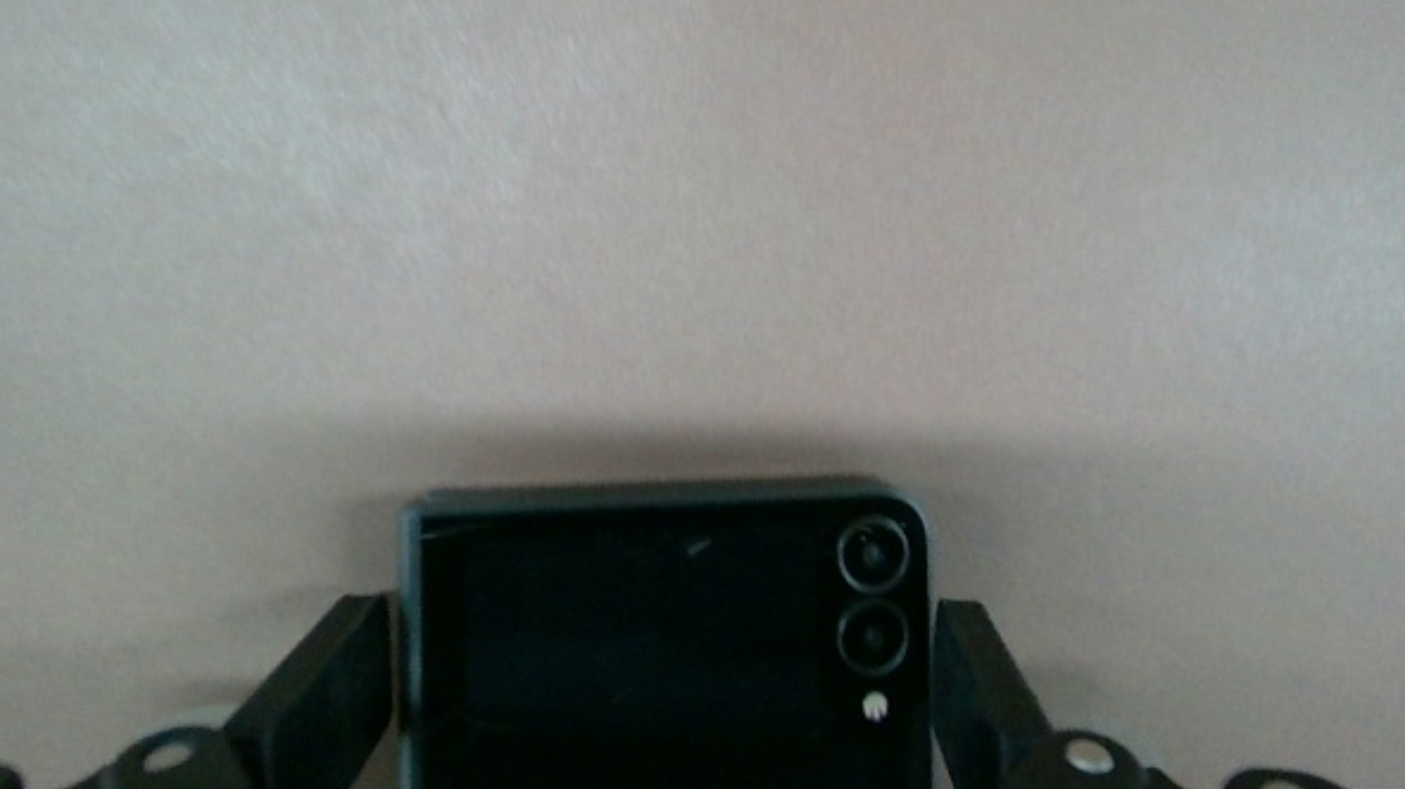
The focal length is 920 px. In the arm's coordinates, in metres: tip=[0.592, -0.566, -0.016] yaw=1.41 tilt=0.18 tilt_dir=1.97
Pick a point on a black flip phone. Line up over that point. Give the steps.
Black flip phone: at (664, 654)
Going straight down, the gripper lands at: (665, 620)
Offset right in the picture ≈ -0.002 m
Offset up in the picture ≈ 0.005 m, ignoring height (the point only appears below the landing spot because of the viewpoint)
Picture right, in the arm's axes = (cos(yaw), sin(yaw)) = (cos(1.41), sin(1.41)) = (0.160, 0.987)
Picture up, in the arm's axes = (-sin(yaw), cos(yaw)) = (-0.987, 0.160)
Move = offset right * picture right + offset up * picture up = -0.002 * (0.160, 0.987) + 0.005 * (-0.987, 0.160) = (-0.005, -0.001) m
Goal = tip + move = (0.592, -0.566) + (-0.005, -0.001) = (0.587, -0.567) m
Length of the move = sqrt((-0.005)^2 + (-0.001)^2) = 0.005 m
Already lined up (within 0.02 m)? 0.005 < 0.02, so yes
